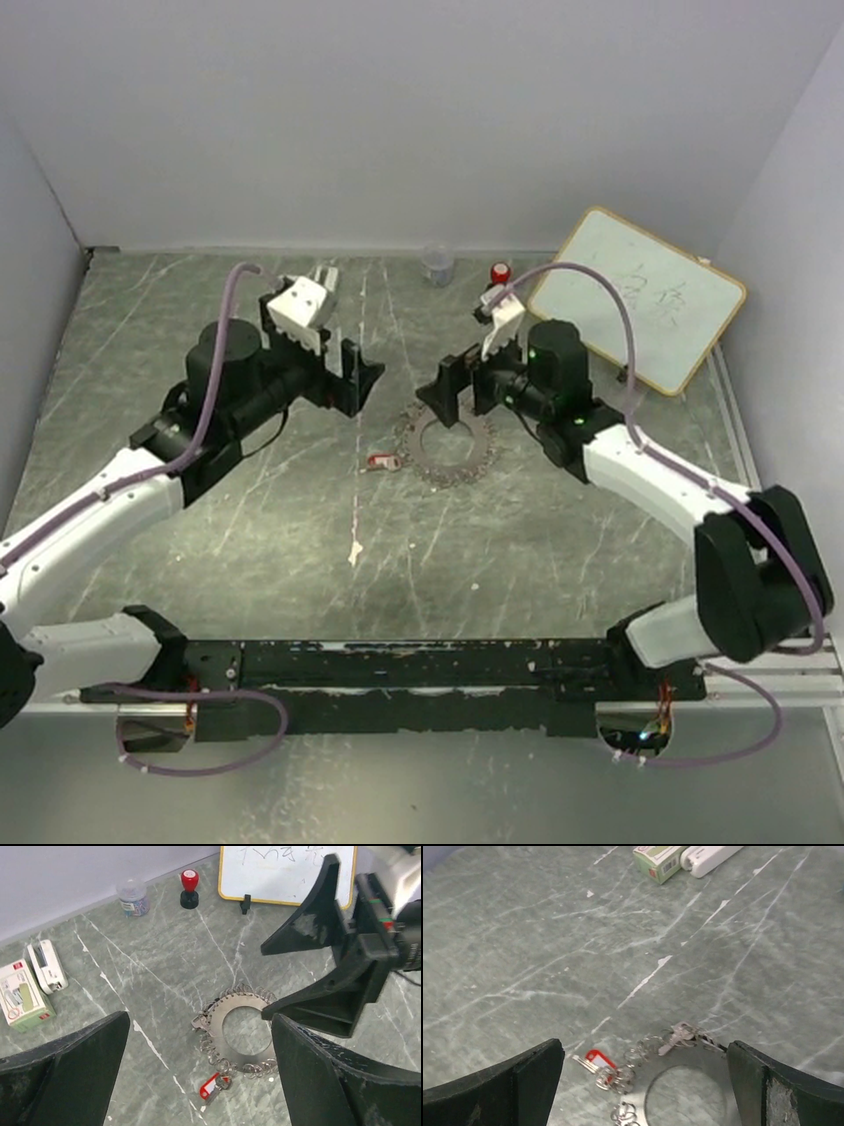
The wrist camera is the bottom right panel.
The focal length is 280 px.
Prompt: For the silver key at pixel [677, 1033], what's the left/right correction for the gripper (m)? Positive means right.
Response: +0.028

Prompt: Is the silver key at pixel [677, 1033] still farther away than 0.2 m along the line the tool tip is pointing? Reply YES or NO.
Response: NO

